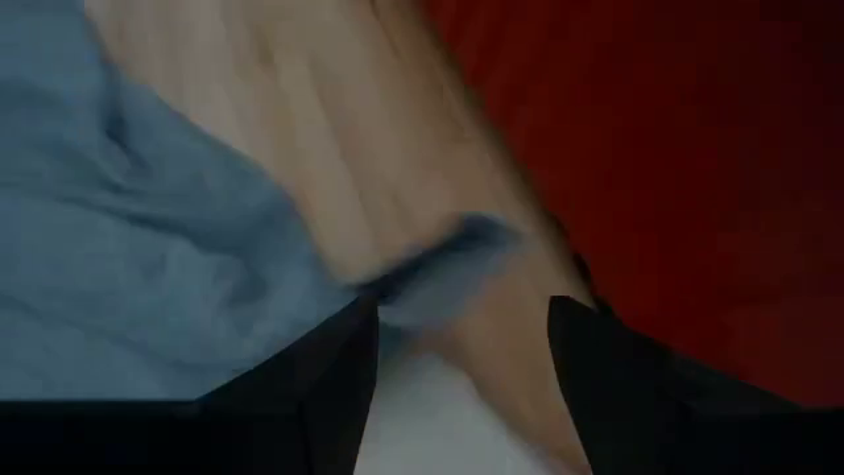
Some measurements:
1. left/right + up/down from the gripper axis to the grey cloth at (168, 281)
Move 15 cm to the left and 5 cm down.
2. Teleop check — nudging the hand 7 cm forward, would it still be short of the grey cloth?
yes
